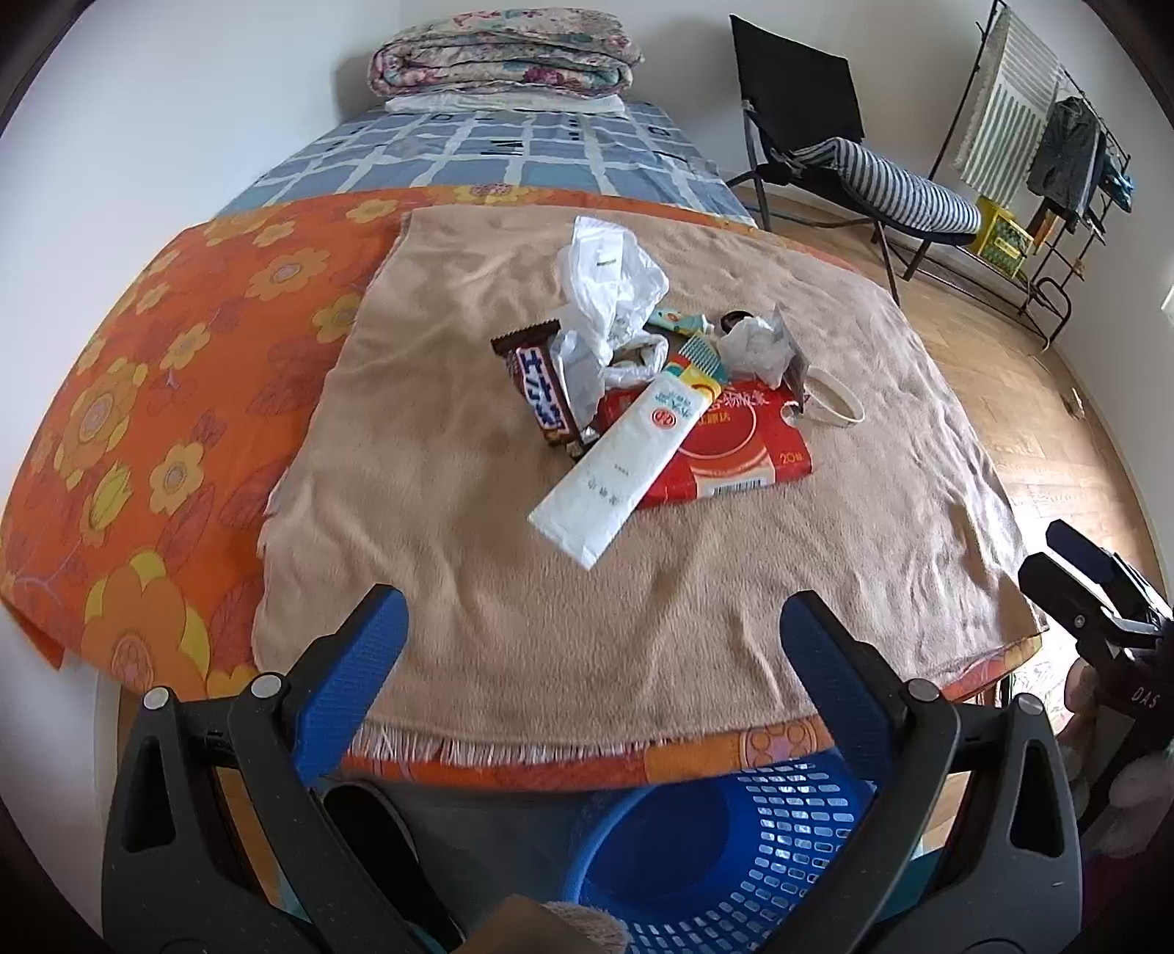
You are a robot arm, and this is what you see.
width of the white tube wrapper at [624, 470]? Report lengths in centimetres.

about 3.8cm

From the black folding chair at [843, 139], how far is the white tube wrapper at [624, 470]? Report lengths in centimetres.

about 103.9cm

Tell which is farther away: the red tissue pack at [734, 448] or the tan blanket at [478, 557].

the red tissue pack

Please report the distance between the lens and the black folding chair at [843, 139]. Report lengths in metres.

about 0.707m

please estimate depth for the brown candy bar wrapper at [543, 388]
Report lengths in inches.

about 10.0in

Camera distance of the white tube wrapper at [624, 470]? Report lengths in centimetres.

about 24.4cm

